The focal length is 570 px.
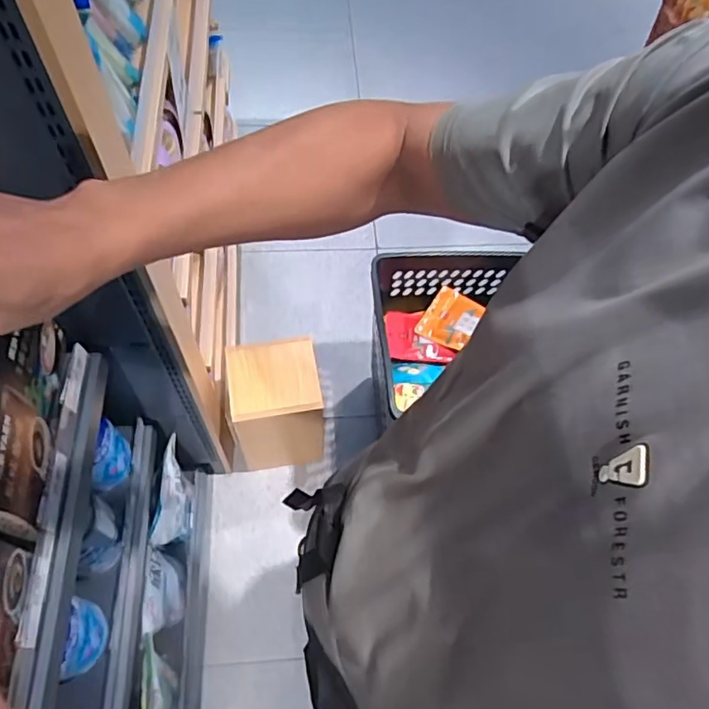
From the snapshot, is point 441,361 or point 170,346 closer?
point 170,346

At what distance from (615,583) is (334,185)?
30.2 cm

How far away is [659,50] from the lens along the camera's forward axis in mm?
297

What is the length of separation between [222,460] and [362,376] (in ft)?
1.62

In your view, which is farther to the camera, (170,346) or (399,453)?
(170,346)

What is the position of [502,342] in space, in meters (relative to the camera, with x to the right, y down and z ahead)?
(0.087, -0.007, 0.337)

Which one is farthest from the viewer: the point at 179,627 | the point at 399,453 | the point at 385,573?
the point at 179,627

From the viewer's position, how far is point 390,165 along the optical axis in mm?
418

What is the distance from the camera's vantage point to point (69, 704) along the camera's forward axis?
866 millimetres

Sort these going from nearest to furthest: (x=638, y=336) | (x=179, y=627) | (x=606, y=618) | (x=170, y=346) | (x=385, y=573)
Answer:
(x=606, y=618) → (x=638, y=336) → (x=385, y=573) → (x=170, y=346) → (x=179, y=627)

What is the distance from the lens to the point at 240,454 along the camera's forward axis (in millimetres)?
1442

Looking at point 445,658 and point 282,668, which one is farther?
point 282,668

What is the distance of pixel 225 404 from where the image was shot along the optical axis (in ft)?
4.97

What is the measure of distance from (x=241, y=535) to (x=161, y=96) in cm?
100.3

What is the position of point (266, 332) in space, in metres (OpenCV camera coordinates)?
(-0.291, -0.074, 1.895)

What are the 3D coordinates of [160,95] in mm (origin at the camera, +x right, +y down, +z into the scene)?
(-309, -411, 912)

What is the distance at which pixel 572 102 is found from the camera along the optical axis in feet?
1.06

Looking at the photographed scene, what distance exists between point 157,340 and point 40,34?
1.677ft

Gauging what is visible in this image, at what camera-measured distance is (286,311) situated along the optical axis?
1.89 m

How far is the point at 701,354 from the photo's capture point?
0.24m

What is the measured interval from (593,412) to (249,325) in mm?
1650

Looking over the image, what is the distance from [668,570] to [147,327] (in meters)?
0.82

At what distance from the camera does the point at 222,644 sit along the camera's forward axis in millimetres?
1309
